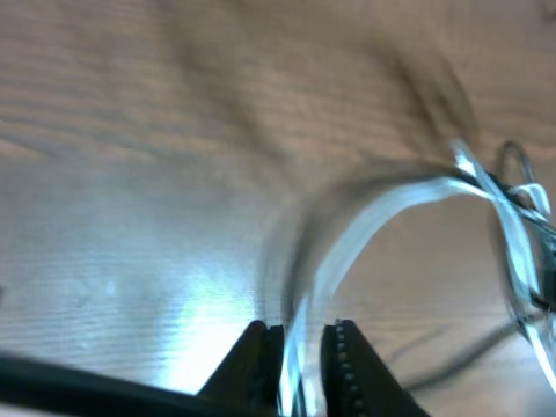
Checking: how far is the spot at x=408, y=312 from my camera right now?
38.3 centimetres
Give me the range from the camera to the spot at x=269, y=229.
32.4 centimetres
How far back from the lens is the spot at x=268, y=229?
32.4 centimetres
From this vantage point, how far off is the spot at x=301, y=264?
33.9 centimetres
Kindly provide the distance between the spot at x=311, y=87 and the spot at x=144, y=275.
20.2 centimetres
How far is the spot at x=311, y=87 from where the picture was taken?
31.0 centimetres
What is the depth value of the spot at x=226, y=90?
29.2 centimetres
